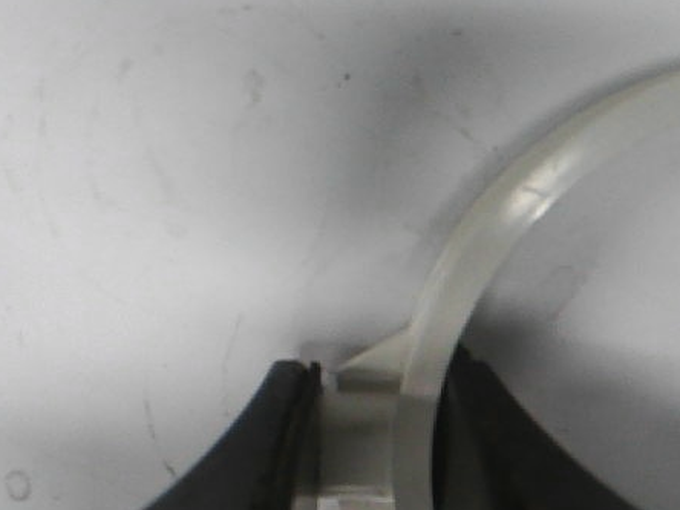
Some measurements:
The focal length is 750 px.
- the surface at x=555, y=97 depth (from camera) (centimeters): 11.9
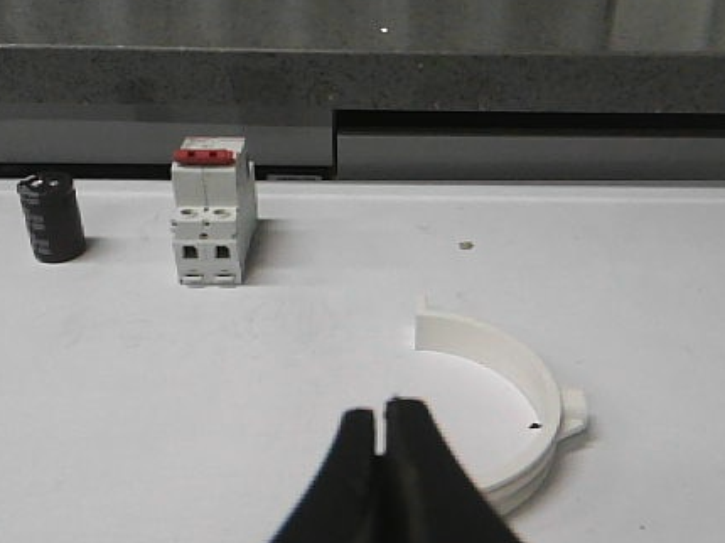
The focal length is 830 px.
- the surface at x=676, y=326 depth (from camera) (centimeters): 43.7
